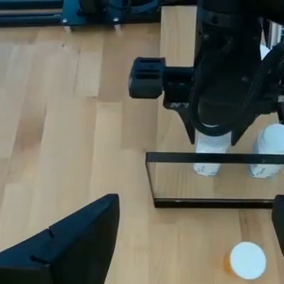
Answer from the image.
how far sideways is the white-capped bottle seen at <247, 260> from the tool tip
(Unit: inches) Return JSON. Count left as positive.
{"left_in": -3.4}
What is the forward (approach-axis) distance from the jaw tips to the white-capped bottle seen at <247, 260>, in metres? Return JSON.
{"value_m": 0.198}
